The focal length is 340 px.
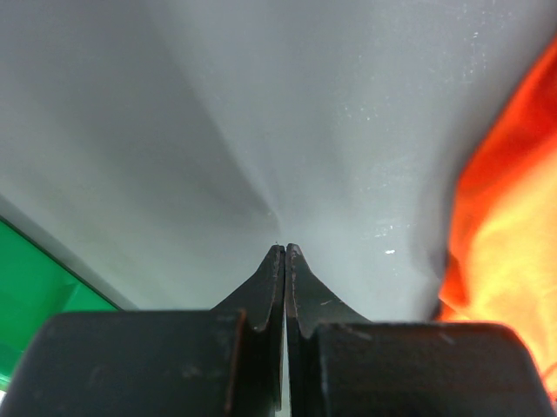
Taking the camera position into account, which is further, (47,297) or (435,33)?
(47,297)

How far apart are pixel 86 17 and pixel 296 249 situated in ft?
0.343

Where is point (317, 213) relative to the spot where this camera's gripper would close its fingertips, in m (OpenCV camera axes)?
(0.015, -0.017, 0.005)

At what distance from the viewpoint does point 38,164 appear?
13.5 cm

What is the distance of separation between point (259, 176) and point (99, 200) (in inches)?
2.84

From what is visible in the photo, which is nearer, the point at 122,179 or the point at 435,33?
the point at 435,33

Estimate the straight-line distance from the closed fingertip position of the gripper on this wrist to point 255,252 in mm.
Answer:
28

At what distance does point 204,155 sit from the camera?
5.23 inches

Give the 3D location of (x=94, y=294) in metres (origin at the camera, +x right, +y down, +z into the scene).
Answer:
(-0.104, 0.047, 0.186)

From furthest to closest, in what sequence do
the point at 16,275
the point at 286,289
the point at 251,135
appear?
the point at 16,275
the point at 251,135
the point at 286,289

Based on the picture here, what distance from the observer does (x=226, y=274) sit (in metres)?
0.185

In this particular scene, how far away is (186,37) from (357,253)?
0.123 metres

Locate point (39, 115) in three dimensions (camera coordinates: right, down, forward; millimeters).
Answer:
(-88, -34, 121)

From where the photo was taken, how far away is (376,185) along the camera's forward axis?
0.470 ft

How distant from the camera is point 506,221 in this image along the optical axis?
14.4 centimetres

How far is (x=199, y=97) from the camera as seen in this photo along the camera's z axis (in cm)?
11.7

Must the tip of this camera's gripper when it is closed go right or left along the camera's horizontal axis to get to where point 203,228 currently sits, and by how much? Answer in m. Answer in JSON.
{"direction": "left", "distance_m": 0.039}

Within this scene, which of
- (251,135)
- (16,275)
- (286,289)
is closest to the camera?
(286,289)

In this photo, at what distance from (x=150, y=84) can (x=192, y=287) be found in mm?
117

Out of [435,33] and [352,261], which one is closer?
[435,33]

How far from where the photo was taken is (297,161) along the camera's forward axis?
5.32 inches

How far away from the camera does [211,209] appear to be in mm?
152

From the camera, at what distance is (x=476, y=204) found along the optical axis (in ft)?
0.468

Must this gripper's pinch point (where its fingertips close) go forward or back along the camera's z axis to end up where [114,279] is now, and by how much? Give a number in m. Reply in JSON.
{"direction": "forward", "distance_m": 0.038}

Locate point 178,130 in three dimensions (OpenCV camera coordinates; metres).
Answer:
(-0.038, -0.029, 0.125)

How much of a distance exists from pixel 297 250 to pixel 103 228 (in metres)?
0.094

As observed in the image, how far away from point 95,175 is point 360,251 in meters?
0.126
